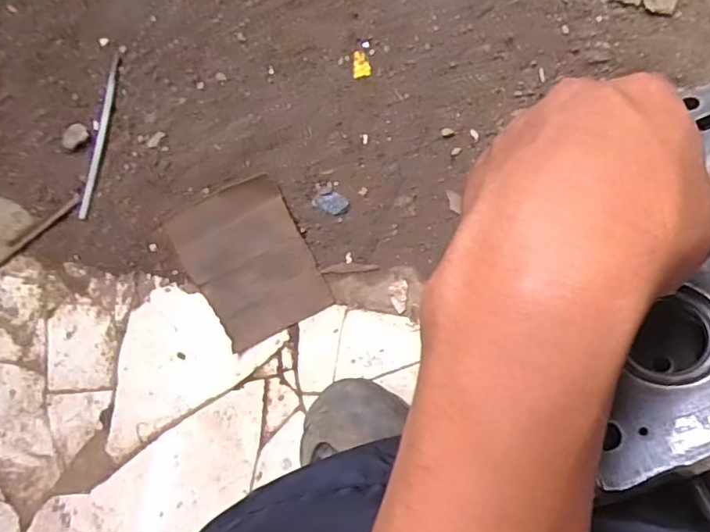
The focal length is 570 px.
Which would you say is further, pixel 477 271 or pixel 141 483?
pixel 141 483

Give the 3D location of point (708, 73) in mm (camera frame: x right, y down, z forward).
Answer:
(233, -127, 354)

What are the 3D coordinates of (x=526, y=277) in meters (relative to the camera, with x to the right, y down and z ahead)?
(0.043, 0.003, 0.139)

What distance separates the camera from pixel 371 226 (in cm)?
38.2

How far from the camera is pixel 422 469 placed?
149mm

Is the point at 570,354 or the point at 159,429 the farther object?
the point at 159,429

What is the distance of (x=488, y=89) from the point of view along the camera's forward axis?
0.376 meters

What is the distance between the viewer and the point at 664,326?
27.2cm

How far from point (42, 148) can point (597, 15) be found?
1.214ft

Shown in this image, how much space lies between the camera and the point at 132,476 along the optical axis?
39.0 centimetres

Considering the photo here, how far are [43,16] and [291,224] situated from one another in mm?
200

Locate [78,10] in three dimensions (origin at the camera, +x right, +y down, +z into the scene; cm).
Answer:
(-17.3, -16.2, 38.4)

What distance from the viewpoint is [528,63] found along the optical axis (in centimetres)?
37.4

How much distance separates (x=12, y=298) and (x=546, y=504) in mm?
365

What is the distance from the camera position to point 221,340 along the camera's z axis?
38.3 cm

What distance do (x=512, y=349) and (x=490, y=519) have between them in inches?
1.64

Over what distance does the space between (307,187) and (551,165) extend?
9.29 inches

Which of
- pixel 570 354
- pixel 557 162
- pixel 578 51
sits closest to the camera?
pixel 570 354

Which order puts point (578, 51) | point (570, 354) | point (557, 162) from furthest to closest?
point (578, 51)
point (557, 162)
point (570, 354)

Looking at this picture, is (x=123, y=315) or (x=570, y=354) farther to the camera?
(x=123, y=315)

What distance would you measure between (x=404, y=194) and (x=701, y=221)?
236 millimetres

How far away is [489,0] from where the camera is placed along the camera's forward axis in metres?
0.374

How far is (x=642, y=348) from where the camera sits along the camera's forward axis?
277 millimetres
